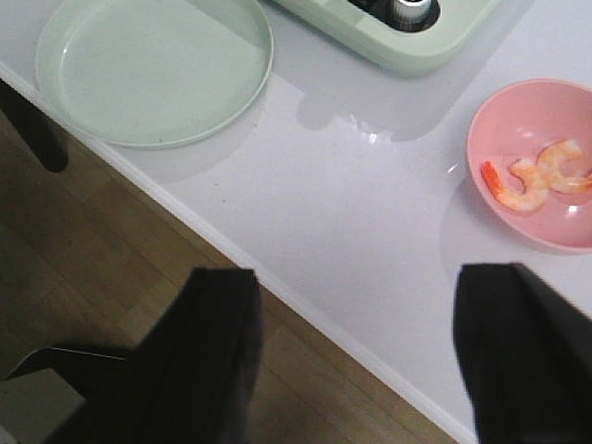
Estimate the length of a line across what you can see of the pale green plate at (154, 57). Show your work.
Actual size ~ 18.2 cm
Edges: (37, 55), (272, 55)
Size in pixels = 272 - 37 = 235 px
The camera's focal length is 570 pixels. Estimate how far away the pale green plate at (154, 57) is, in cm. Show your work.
Distance = focal length * actual size / size in pixels = 570 * 18.2 / 235 = 44.1 cm
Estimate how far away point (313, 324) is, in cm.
39.0
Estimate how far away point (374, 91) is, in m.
0.48
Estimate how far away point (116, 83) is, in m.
0.46
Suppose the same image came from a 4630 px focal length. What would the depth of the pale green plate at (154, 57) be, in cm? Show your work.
Distance = focal length * actual size / size in pixels = 4630 * 18.2 / 235 = 358.6 cm
